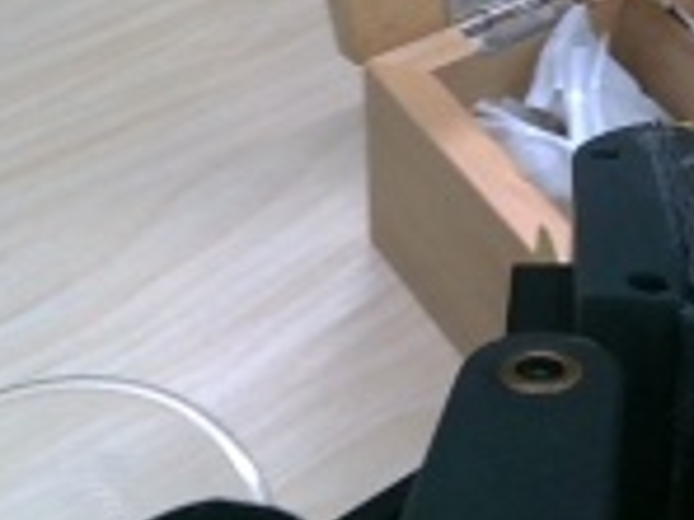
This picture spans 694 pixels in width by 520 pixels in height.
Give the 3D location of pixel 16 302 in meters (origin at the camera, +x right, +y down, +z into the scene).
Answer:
(-0.089, 0.011, 0.313)

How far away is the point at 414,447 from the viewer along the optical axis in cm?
27.7

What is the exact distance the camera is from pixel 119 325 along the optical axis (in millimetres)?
306

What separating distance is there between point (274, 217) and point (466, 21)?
0.09 metres

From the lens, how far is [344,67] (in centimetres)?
36.3

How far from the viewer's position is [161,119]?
1.155ft

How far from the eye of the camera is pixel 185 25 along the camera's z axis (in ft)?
1.24

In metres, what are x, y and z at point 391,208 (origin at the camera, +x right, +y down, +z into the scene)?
(0.013, -0.015, 0.288)

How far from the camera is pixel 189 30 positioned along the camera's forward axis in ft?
1.24

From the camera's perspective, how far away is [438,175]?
249 mm

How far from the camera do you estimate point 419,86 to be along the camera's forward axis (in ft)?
0.82

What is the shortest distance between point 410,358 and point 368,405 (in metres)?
0.02

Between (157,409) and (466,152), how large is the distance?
0.09 m

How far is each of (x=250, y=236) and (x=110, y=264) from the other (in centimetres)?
4.0

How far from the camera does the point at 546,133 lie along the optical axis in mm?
239

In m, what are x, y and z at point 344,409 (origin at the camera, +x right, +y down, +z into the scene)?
(0.001, 0.040, 0.285)

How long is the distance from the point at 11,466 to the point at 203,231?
144 mm

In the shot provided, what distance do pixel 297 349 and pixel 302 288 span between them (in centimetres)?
2.0
